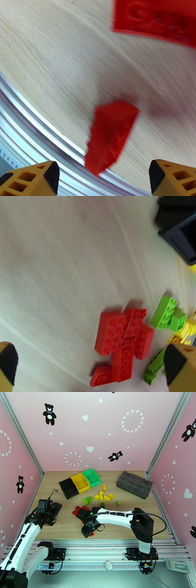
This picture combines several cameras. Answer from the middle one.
tool tip to the black bin at (192,210): 20.9 cm
